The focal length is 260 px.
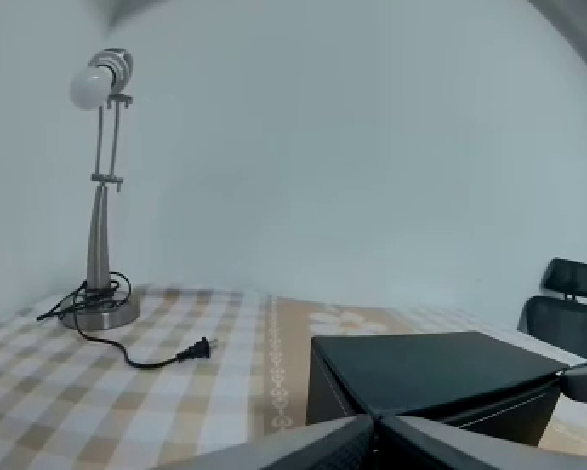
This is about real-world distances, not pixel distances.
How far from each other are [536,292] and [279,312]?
1.147 meters

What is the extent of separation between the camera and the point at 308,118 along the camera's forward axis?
679 millimetres

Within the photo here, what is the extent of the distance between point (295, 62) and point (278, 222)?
0.437 metres

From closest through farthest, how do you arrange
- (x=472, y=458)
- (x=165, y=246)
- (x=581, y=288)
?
(x=472, y=458)
(x=165, y=246)
(x=581, y=288)

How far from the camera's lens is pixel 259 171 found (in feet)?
2.195

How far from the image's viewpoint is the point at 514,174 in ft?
2.523

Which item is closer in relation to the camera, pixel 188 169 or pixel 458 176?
pixel 188 169

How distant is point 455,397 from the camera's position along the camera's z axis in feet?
0.331

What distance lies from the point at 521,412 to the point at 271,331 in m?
0.418

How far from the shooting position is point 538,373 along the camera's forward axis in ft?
0.350

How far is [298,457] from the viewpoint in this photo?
0.060 meters

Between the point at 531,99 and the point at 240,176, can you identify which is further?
the point at 531,99

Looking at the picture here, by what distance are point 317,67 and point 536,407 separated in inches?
32.75

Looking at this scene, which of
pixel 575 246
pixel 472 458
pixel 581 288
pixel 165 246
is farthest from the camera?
pixel 575 246

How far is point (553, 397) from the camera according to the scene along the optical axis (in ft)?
0.341

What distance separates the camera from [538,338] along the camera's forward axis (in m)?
0.716

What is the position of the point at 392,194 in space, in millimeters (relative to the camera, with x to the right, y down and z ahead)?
(276, -123, 708)

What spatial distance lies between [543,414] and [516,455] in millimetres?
158

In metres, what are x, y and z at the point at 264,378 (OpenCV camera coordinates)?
(-0.044, 0.176, 0.296)

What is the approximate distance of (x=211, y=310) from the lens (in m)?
0.549

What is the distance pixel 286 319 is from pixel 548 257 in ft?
3.987

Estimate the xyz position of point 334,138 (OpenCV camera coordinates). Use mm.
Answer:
(100, -260, 688)

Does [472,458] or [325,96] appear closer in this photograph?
[472,458]
